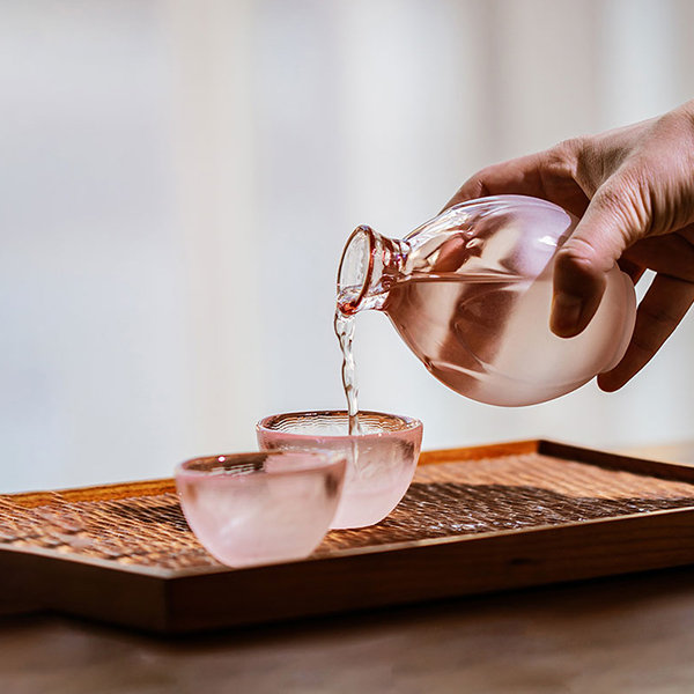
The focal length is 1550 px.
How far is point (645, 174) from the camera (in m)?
0.64
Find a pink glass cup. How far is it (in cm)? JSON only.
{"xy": [260, 503], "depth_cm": 54.5}
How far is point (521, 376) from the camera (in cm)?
64.8
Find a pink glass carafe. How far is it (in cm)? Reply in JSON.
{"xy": [486, 300], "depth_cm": 63.7}
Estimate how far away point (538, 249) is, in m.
0.64
